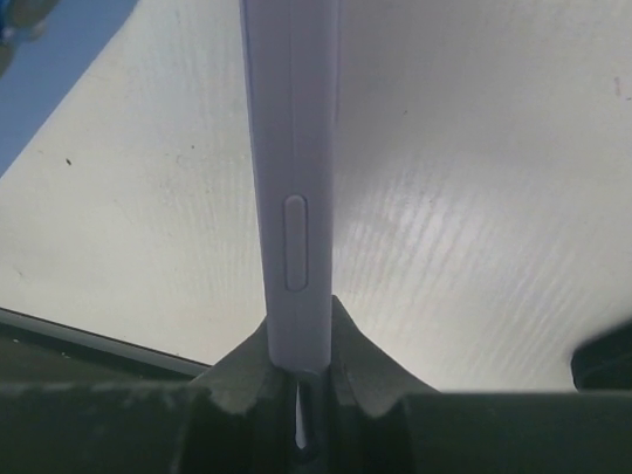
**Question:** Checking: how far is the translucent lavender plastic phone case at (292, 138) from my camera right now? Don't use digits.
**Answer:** sixty-eight millimetres

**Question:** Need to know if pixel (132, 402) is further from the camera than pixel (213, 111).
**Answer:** no

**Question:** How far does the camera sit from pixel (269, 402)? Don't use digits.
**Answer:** sixty-six millimetres

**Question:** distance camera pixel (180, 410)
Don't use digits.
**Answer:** thirty-three millimetres

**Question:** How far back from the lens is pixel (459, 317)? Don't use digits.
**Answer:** one hundred ninety-two millimetres

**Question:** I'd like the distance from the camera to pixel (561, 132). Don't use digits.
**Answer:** one hundred thirty-one millimetres

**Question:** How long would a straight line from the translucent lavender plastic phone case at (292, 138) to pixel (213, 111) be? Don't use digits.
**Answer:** ninety-five millimetres

